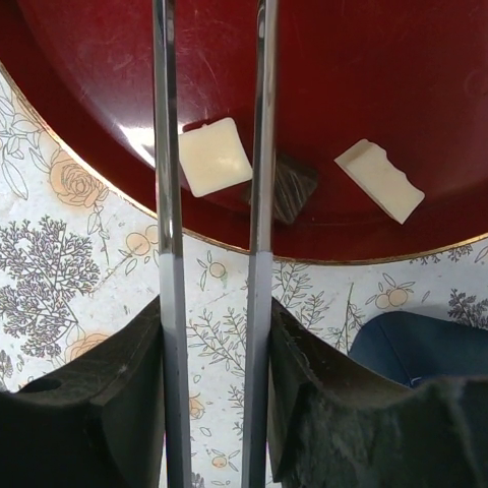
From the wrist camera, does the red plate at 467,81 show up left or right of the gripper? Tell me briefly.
From the hand's current position, the red plate at 467,81 is to the right.
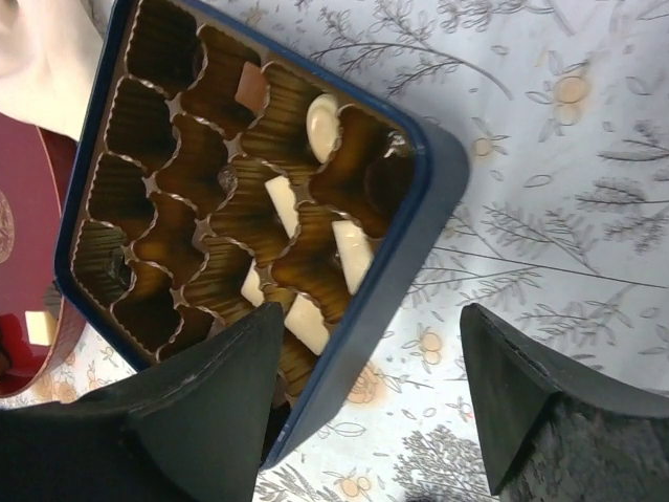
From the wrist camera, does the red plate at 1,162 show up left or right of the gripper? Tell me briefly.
From the hand's current position, the red plate at 1,162 is to the left.
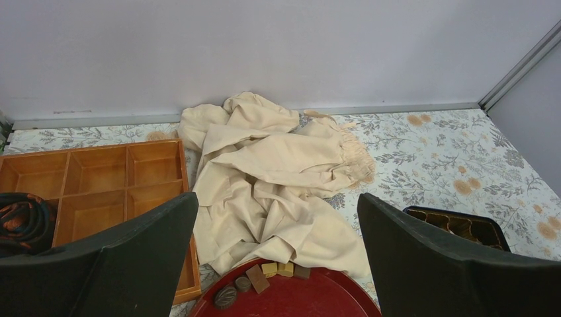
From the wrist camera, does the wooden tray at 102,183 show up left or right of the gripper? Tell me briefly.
From the hand's current position, the wooden tray at 102,183 is to the left.
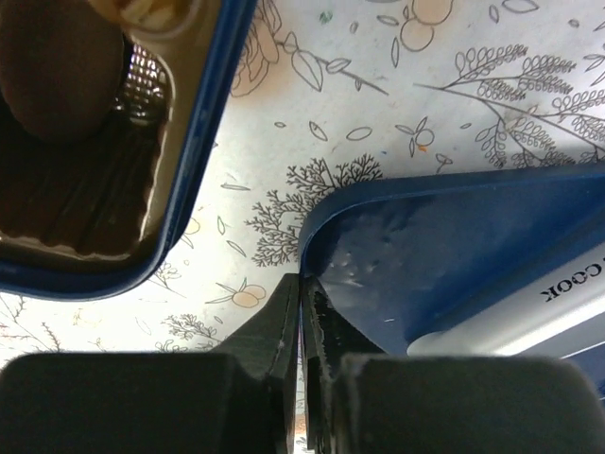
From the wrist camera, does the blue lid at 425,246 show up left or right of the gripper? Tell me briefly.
From the hand's current position, the blue lid at 425,246 is to the right.
